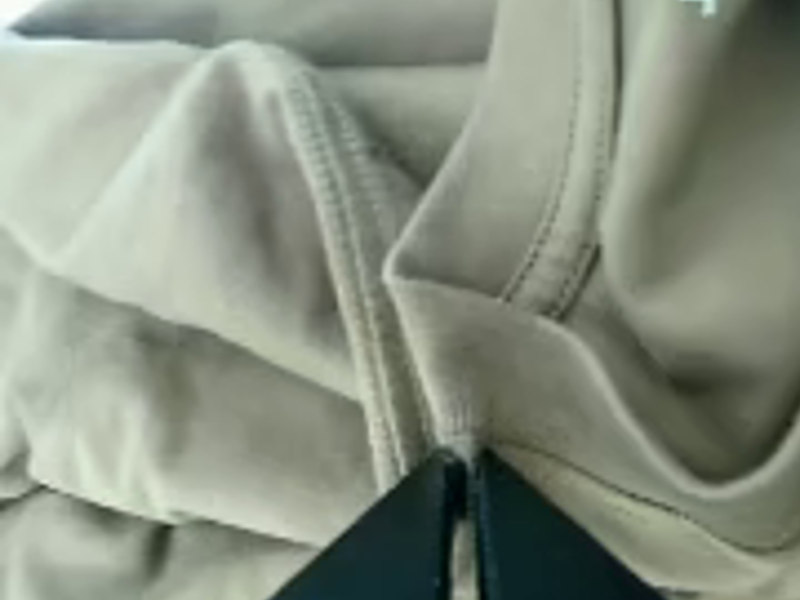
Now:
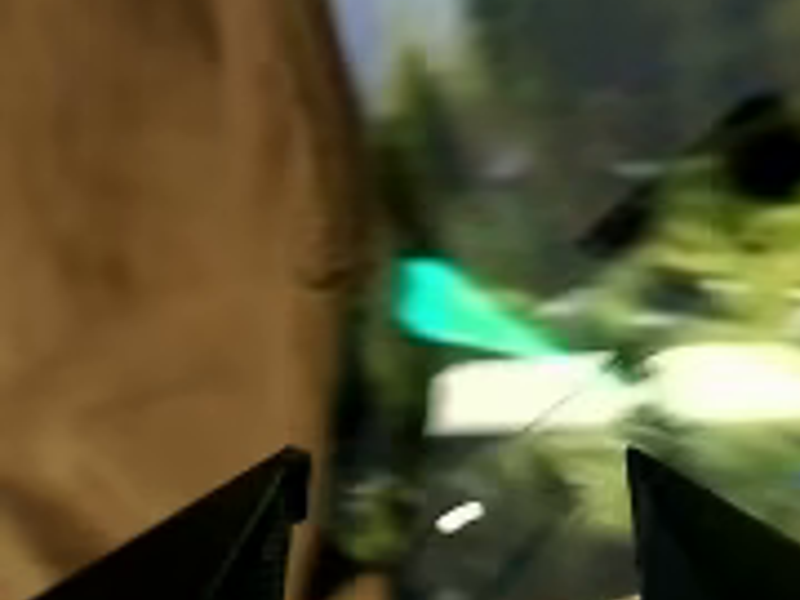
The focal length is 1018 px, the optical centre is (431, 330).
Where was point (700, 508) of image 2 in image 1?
on the gripper
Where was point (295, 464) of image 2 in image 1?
on the gripper
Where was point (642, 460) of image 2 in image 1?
on the gripper
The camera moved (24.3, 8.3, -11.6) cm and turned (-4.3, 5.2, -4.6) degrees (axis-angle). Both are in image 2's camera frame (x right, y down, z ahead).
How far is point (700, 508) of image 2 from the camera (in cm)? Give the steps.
In image 1: it moves with the camera, so can't triangulate
Estimated depth ≈ 16.5 cm
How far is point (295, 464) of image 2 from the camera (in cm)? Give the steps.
In image 1: it moves with the camera, so can't triangulate
Estimated depth ≈ 18.8 cm
